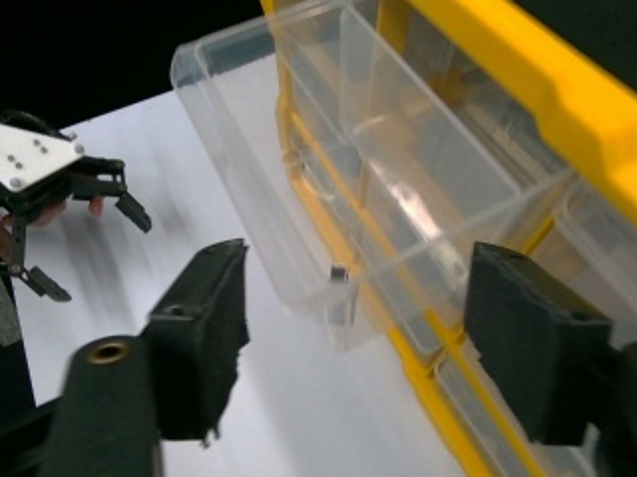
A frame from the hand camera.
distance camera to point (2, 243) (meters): 0.354
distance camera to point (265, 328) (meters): 0.415
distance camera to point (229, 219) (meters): 0.477
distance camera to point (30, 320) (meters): 0.419
